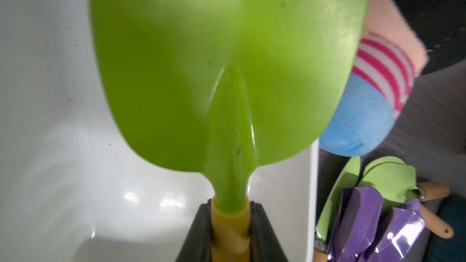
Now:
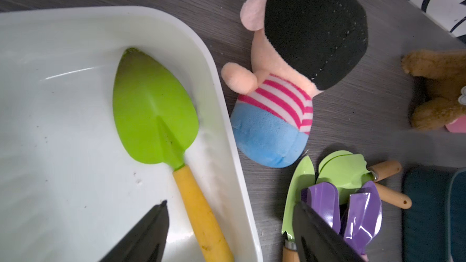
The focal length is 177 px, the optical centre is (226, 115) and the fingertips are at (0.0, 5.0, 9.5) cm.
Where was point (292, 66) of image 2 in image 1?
[412, 25]
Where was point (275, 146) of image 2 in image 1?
[360, 127]
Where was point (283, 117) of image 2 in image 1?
[383, 91]
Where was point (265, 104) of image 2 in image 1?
[361, 68]
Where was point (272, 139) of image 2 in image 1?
[359, 116]
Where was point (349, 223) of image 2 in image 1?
[384, 237]
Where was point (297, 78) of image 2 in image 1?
[409, 46]
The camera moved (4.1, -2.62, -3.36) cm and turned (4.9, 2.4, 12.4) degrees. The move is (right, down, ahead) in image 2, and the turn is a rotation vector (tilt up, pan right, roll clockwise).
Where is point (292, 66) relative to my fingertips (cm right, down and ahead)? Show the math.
Same point in image 1: (412, 25)
Lens distortion: small
Corrected for the turn = (412, 25) rotated by (-4.9, -2.4, -12.4) degrees = (369, 13)
Parallax in x = 369 − 292 = 77 px
Pixels from centre = 369 − 226 = 143 px
Depth = (focal length × move right − pixels from centre × move ahead) / parallax = (177 × 4.1 − 143 × (-3.36)) / 77 = (725.7 − (-480.48)) / 77 = 1206.18 / 77 = 15.7 cm
Right of the camera ≈ 5.8 cm
Down from the camera ≈ -4.1 cm
From the fingertips = (right, down, depth) − fingertips = (5.8, -4.1, 15.7) − (0.0, 5.0, 9.5) = (5.8, -9.1, 6.2) cm
Would the fingertips close on that exact spot? no
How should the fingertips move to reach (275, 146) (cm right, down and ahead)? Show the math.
Same point in image 1: (360, 127)
Lens distortion: small
Corrected for the turn = (360, 127) rotated by (-4.9, -2.4, -12.4) degrees = (350, 114)
Parallax in x = 350 − 275 = 75 px
Pixels from centre = 350 − 226 = 124 px
Depth = (focal length × move right − pixels from centre × move ahead) / parallax = (177 × 4.1 − 124 × (-3.36)) / 75 = (725.7 − (-416.64)) / 75 = 1142.34 / 75 = 15.2 cm
Right of the camera ≈ 4.1 cm
Down from the camera ≈ 2.5 cm
From the fingertips = (right, down, depth) − fingertips = (4.1, 2.5, 15.2) − (0.0, 5.0, 9.5) = (4.1, -2.5, 5.7) cm
Would the fingertips close on that exact spot? no
